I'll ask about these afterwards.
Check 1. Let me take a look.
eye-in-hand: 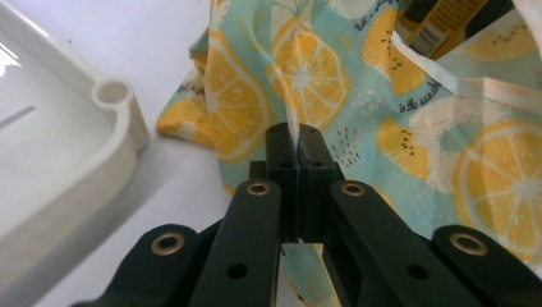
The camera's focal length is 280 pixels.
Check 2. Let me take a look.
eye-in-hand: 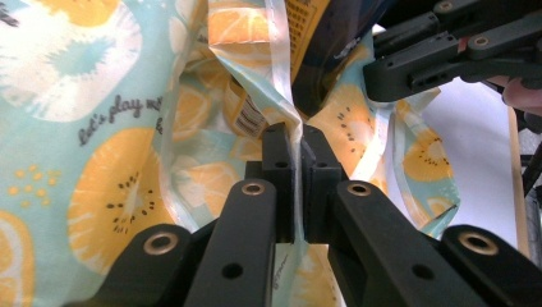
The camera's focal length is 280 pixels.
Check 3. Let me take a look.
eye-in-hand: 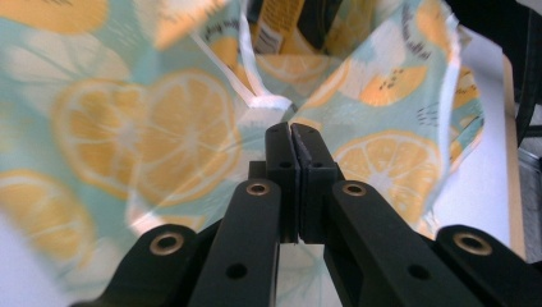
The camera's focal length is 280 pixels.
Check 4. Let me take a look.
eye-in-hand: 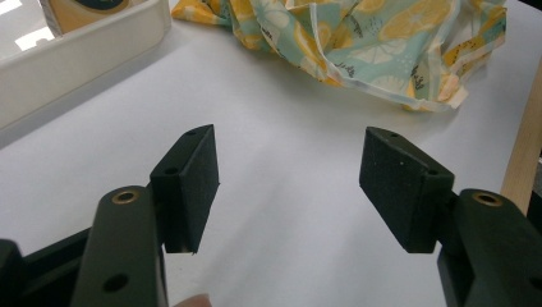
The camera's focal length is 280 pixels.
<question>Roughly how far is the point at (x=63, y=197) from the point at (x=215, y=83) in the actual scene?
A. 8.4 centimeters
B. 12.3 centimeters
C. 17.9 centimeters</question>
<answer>B</answer>
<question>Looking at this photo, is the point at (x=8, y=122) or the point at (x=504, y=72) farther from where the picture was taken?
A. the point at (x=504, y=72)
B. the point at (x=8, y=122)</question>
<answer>A</answer>
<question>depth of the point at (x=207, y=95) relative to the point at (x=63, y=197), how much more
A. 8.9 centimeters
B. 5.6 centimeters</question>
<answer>B</answer>
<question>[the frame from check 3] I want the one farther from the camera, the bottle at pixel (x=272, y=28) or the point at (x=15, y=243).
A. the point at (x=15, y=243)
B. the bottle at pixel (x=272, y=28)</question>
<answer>B</answer>
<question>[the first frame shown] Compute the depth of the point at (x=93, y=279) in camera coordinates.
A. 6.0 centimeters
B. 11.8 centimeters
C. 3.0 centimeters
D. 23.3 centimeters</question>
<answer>B</answer>
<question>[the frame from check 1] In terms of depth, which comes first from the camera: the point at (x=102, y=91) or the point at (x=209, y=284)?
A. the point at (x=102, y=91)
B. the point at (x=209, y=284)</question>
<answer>B</answer>
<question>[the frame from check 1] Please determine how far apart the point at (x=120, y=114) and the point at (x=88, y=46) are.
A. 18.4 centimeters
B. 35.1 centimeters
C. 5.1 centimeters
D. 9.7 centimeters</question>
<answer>D</answer>
